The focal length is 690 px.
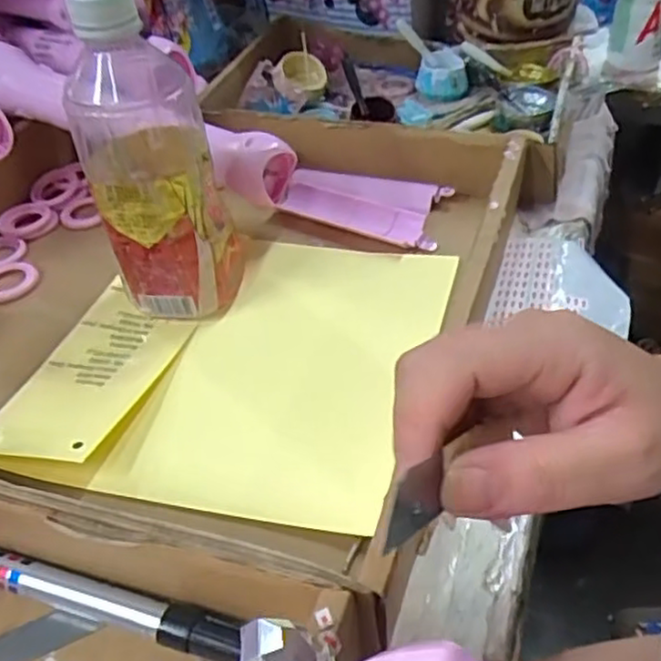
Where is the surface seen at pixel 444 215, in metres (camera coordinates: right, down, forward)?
(0.084, -0.084, 0.496)

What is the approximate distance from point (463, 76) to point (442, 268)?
0.847ft

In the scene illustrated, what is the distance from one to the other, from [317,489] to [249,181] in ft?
0.731

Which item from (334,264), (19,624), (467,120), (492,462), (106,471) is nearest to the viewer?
(492,462)

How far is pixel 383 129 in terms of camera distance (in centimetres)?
50.1

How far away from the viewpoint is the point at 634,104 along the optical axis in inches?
24.85

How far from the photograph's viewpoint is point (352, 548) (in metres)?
0.314

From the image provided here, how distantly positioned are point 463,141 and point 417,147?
0.114ft

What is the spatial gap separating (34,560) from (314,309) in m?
0.201

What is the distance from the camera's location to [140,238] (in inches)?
15.53

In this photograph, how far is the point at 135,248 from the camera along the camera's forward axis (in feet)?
1.317

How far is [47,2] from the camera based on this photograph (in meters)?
0.562

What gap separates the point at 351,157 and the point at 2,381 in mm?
281

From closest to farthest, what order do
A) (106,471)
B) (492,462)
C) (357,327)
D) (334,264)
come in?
(492,462) → (106,471) → (357,327) → (334,264)

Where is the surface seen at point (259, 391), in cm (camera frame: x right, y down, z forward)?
(-3.8, 3.4, 38.8)

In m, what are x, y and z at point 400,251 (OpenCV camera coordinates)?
(0.048, -0.054, 0.466)

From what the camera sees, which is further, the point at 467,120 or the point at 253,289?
the point at 467,120

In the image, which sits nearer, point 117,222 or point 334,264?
point 117,222

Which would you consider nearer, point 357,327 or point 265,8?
point 357,327

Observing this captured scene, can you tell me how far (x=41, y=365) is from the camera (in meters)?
0.416

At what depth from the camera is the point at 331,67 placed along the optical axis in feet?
2.214

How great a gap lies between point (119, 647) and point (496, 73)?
537 mm

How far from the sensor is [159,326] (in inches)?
17.16
